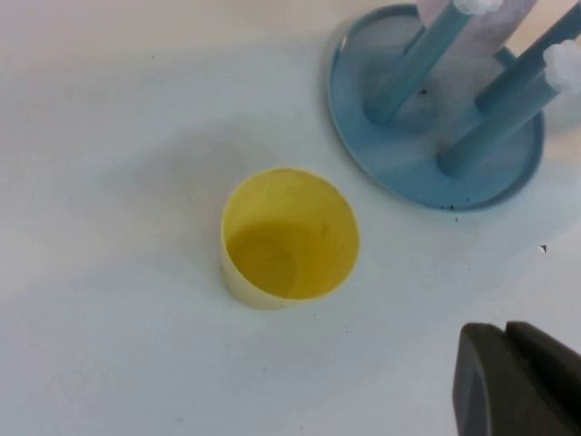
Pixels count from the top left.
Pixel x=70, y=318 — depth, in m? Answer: 0.348 m, roughly.
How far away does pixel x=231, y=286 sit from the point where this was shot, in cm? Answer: The camera is 35.5 cm from pixel x=231, y=286.
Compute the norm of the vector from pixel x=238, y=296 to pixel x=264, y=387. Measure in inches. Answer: Around 2.4 in.
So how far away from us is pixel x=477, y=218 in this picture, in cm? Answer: Estimated at 43.8 cm.
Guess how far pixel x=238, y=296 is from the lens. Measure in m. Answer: Around 0.361 m.
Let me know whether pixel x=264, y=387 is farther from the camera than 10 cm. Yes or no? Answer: yes
